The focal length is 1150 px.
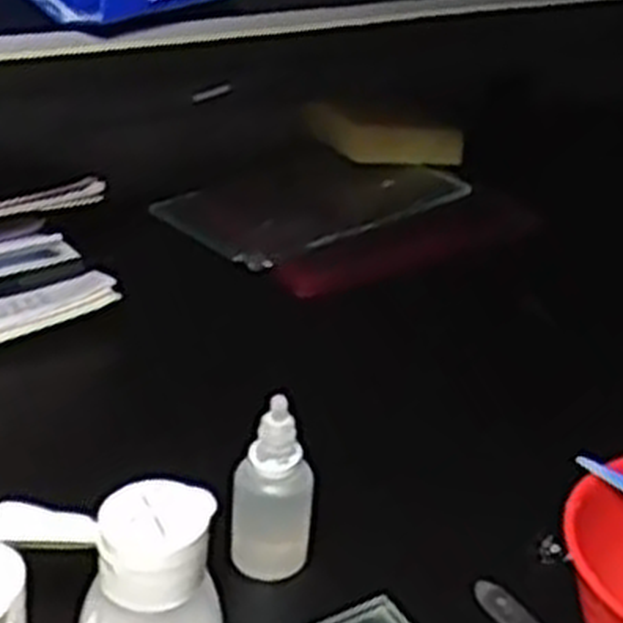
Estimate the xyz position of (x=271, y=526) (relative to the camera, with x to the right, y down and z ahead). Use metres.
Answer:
(-0.016, 0.085, 0.470)

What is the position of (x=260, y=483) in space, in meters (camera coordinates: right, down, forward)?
(-0.019, 0.066, 0.457)

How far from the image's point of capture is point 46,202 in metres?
0.595

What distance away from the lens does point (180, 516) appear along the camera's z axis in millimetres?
407

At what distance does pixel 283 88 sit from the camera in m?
0.799

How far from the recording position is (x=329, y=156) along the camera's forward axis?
0.814 metres

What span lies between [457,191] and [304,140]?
0.114m

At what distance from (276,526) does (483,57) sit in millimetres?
440

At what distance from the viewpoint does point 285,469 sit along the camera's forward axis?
17.81 inches

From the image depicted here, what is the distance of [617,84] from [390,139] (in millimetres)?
164

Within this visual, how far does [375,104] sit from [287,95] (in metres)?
0.064

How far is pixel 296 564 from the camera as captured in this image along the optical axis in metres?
0.473

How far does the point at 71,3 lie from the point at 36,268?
0.620ft

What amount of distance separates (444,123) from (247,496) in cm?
43.3

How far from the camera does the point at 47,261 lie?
0.656m

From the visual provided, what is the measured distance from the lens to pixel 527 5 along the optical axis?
24.61 inches

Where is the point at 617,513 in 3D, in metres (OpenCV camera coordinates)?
(0.119, 0.078, 0.451)

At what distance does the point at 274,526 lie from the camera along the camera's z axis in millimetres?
470
